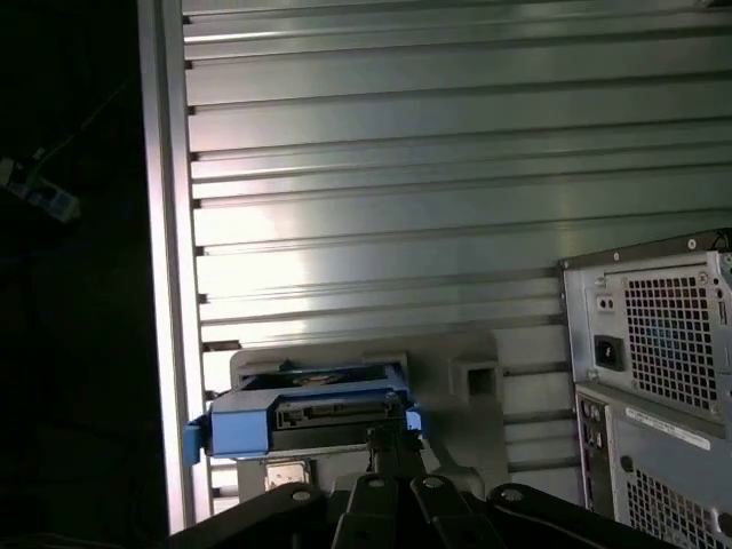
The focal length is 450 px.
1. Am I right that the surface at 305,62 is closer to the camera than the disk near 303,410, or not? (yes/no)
No
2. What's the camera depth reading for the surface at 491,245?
Roughly 379 mm
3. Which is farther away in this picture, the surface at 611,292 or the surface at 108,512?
The surface at 108,512
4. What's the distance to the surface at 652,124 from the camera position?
Roughly 386 mm
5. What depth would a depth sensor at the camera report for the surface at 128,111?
Roughly 1202 mm
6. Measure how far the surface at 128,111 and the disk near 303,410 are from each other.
Roughly 1264 mm
